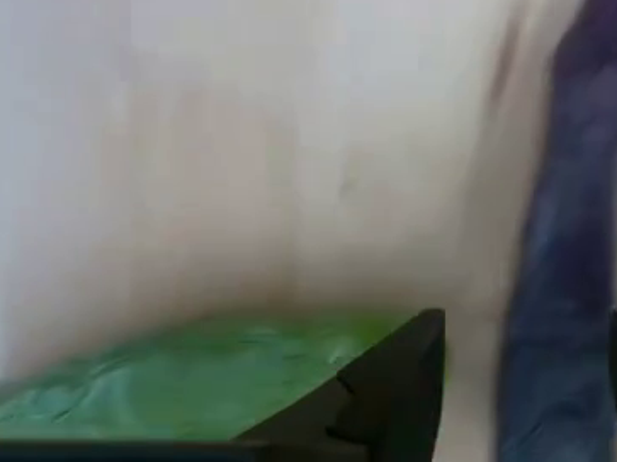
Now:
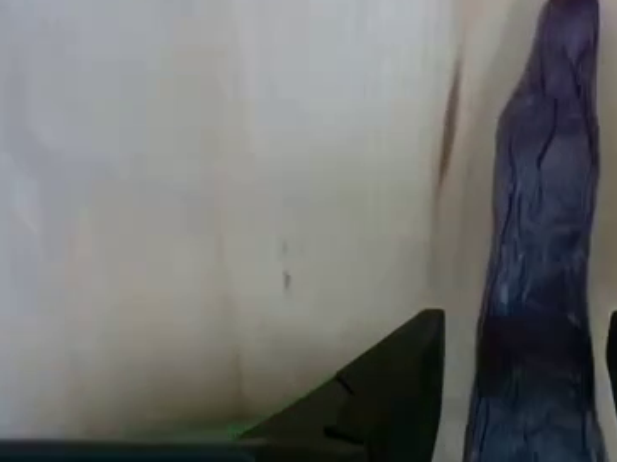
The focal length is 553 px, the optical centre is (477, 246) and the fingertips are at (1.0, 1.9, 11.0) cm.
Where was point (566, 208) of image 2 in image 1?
[600, 153]
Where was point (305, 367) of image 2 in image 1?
[353, 272]
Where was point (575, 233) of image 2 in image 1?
[604, 185]
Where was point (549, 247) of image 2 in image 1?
[581, 194]
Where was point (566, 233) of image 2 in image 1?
[597, 183]
